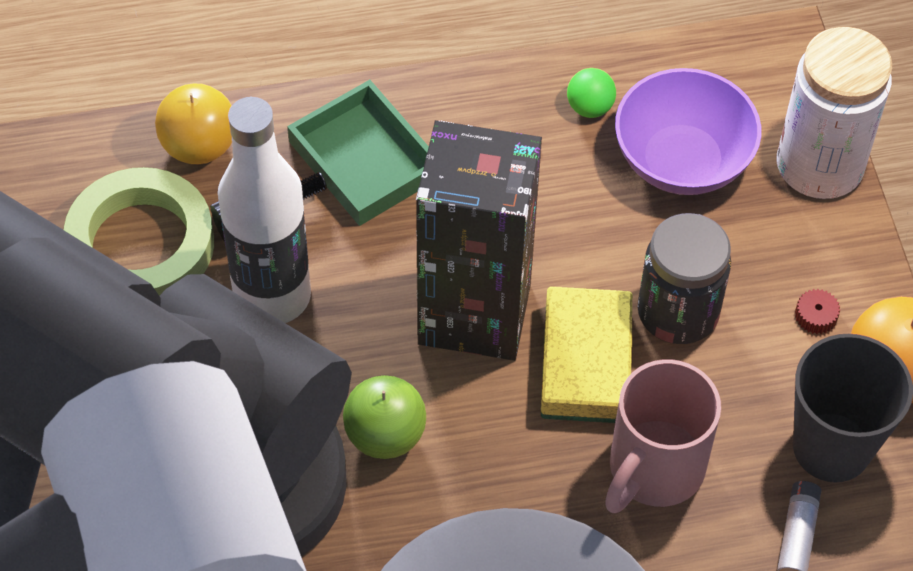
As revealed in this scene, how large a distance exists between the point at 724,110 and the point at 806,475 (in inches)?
12.51

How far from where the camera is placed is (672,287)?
1547mm

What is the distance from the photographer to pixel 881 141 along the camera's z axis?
2.653m

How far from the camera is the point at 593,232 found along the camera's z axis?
1.665 meters

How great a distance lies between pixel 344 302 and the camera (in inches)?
64.13

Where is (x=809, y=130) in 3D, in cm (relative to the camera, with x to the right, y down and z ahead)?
(27.0, -11.8, 161.4)

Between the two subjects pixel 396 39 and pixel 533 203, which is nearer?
pixel 533 203

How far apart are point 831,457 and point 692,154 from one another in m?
0.307

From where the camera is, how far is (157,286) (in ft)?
5.271

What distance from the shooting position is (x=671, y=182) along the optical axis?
1.637 metres

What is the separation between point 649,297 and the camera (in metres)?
1.578

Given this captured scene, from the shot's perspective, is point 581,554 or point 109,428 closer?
point 109,428

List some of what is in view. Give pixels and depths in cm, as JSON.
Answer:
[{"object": "sponge", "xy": [585, 353], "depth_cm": 157.4}]

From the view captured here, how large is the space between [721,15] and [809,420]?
4.443 feet

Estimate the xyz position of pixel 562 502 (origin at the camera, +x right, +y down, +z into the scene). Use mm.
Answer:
(77, 158, 1542)

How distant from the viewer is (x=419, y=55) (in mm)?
2716

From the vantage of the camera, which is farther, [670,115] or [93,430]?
[670,115]

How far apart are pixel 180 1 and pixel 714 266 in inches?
54.53
